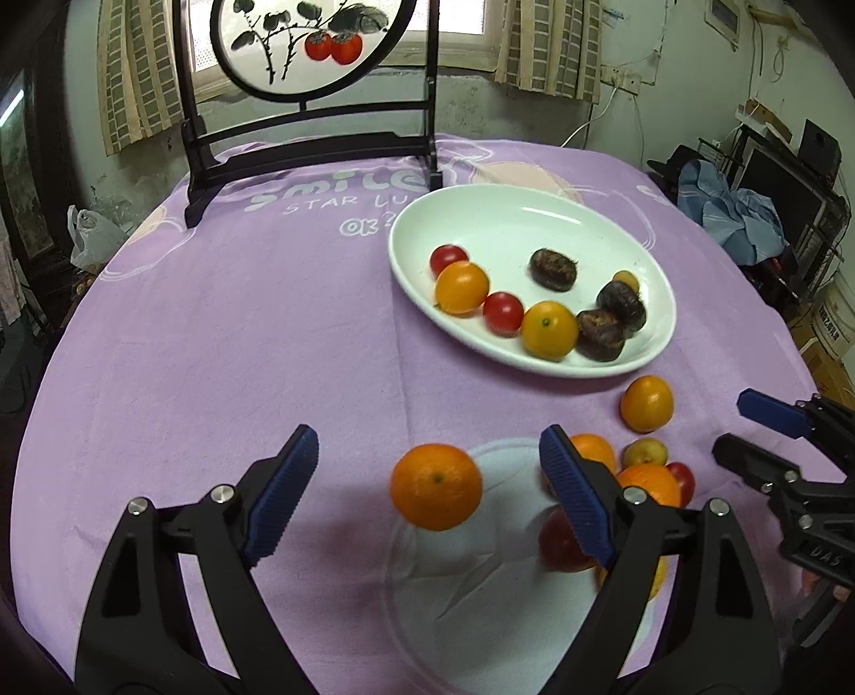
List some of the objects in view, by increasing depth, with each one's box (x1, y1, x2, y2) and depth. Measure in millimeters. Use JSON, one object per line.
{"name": "red cherry tomato", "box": [539, 507, 596, 573], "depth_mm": 115}
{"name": "orange fruit", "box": [617, 464, 682, 507], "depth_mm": 125}
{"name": "red cherry tomato", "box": [666, 462, 696, 507], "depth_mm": 135}
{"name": "orange fruit", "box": [390, 444, 483, 531], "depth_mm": 135}
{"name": "orange fruit", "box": [570, 434, 618, 475], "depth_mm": 146}
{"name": "orange fruit", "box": [620, 375, 674, 434], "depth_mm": 167}
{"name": "orange fruit", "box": [520, 301, 579, 361], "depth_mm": 185}
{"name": "red cherry tomato", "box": [483, 292, 525, 337], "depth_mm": 210}
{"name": "orange fruit", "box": [434, 261, 489, 315], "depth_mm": 218}
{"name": "red cherry tomato", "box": [430, 244, 469, 277], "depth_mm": 247}
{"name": "white oval plate", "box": [388, 184, 676, 378], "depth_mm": 323}
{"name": "black wooden display stand", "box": [173, 0, 442, 228], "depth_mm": 363}

